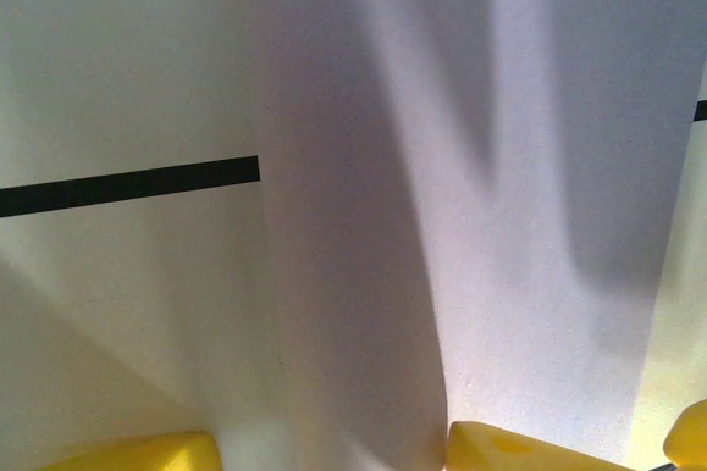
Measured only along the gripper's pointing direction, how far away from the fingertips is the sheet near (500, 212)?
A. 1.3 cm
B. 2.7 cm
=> A.
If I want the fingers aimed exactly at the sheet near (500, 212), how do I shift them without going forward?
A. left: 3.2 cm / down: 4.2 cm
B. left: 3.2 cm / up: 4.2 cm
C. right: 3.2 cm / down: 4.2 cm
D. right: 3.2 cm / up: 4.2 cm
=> D.
